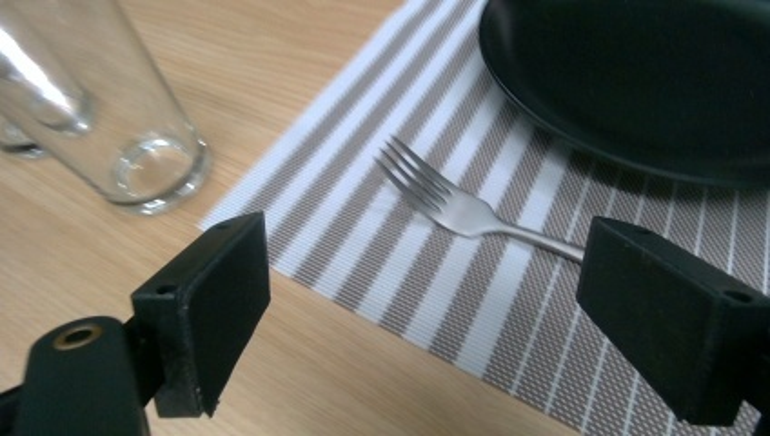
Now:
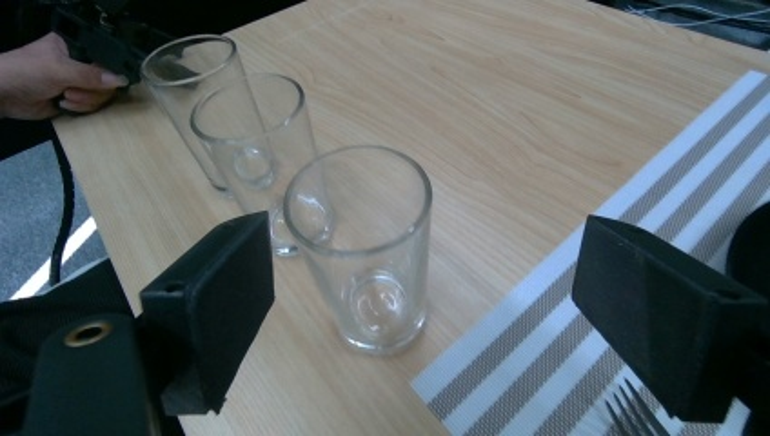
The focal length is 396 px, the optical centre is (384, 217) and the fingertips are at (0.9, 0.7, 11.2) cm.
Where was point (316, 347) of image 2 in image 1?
[87, 229]
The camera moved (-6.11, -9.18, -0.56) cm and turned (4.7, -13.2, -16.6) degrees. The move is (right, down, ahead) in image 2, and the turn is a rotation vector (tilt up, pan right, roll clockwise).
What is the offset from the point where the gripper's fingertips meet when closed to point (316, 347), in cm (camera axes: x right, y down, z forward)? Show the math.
Same point in image 1: (87, 229)
Lens distortion: small
With the camera's turn undone = (87, 229) rotated by (-4.7, 13.2, 16.6) degrees = (213, 195)
Shift in y = 195 - 347 = -152 px
Pixels from centre = 195 - 217 = -22 px
Depth = (focal length * move down - pixels from centre * move ahead) / shift = (396 * (-9.18) - (-22) * (-0.56)) / (-152) = (-3635.28 - 12.32) / (-152) = -3647.6 / (-152) = 24.0 cm
Right of the camera = (x - centre x) * depth / focal length = (316 - 384) * 24.0 / 396 = -4.1 cm
Down from the camera = (y - centre y) * depth / focal length = (347 - 217) * 24.0 / 396 = 7.9 cm
From the fingertips = (right, down, depth) - fingertips = (-4.1, 7.9, 24.0) - (0.9, 0.7, 11.2) = (-5.0, 7.2, 12.8) cm
Between the fingers? no
